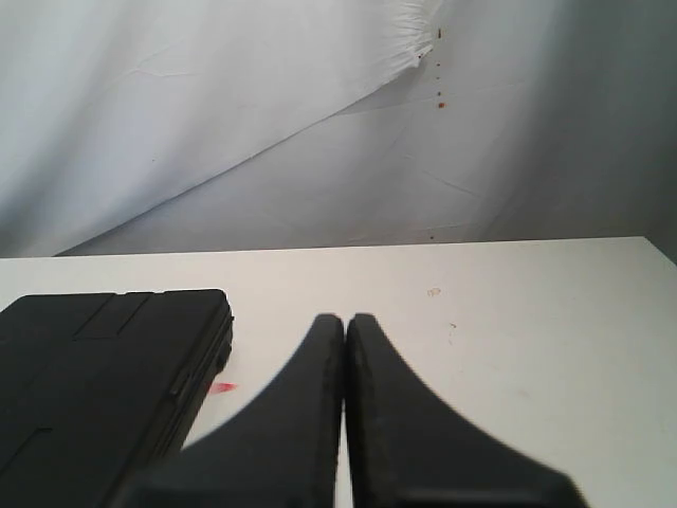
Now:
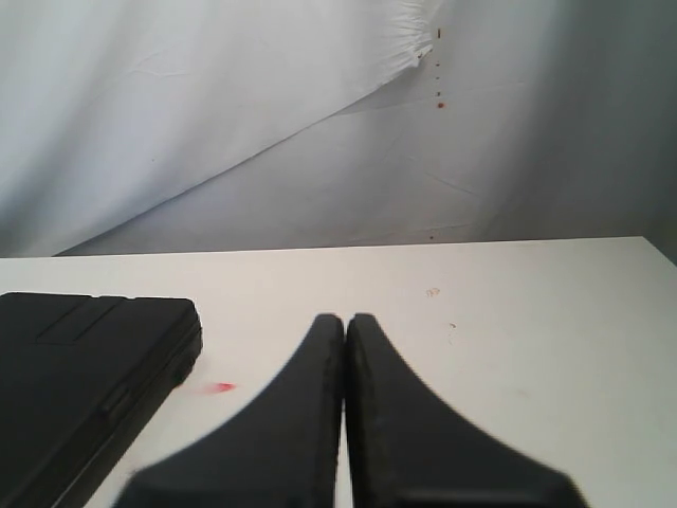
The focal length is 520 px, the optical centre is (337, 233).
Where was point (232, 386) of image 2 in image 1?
[232, 386]
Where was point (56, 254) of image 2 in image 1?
[56, 254]
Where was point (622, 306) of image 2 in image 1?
[623, 306]
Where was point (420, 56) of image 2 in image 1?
[420, 56]
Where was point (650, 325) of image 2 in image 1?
[650, 325]
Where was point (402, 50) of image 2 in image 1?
[402, 50]
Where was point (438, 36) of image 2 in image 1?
[439, 36]
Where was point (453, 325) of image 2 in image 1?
[454, 325]
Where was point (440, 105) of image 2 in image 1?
[441, 105]
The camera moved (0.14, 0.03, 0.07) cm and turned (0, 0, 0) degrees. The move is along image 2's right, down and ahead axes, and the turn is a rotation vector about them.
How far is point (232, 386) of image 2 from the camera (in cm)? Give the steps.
Match in image 1: (232, 386)
Lens distortion: small
Without the rotation = (232, 386) rotated by (0, 0, 0) degrees = (232, 386)
Parallax in x = 232 - 232 = 0 px, too small to triangulate
Depth by eye ≈ 46.7 cm
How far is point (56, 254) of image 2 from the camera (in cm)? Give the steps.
Match in image 1: (56, 254)
Lens distortion: small
Without the rotation = (56, 254) rotated by (0, 0, 0) degrees = (56, 254)
Parallax in x = 56 - 56 = 0 px, too small to triangulate
Depth by eye ≈ 99.4 cm
